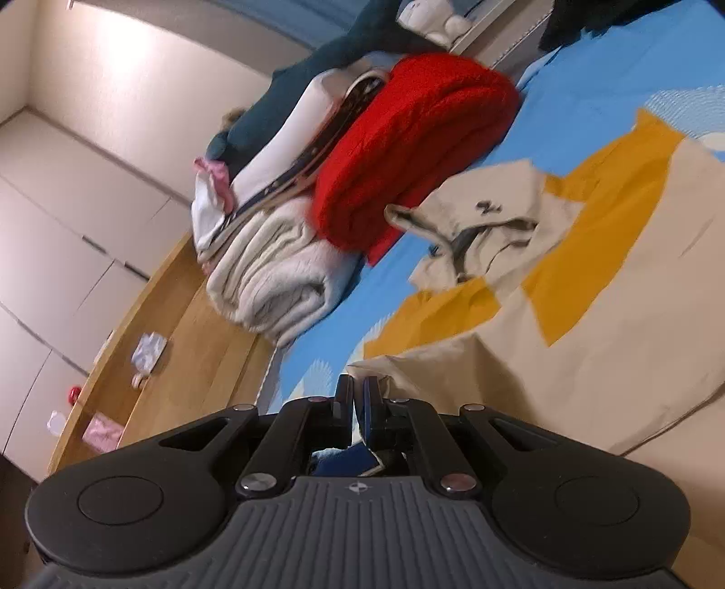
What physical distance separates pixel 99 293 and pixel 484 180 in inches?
57.14

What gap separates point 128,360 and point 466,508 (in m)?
1.316

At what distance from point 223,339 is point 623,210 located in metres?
1.306

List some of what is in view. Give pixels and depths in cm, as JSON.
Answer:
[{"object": "wooden floor", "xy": [181, 326], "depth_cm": 118.1}]

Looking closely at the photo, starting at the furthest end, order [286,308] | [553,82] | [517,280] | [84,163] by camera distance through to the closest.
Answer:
[84,163] → [286,308] → [553,82] → [517,280]

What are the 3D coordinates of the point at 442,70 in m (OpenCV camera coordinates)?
(0.170, -0.487, 0.569)

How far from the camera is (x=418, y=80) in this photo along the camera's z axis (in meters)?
0.594

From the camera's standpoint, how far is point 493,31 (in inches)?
29.85

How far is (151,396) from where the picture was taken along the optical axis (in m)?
1.000

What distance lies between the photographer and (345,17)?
1295 millimetres

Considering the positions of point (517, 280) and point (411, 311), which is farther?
point (411, 311)

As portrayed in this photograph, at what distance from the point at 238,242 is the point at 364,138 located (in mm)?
555

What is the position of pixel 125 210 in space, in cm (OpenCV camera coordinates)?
(-116.5, -46.6, 133.8)

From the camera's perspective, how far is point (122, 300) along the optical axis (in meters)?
1.174

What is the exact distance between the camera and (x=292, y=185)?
0.897m

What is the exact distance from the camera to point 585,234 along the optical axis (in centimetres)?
26.8

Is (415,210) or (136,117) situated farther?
(136,117)

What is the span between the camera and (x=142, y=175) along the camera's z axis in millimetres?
1473
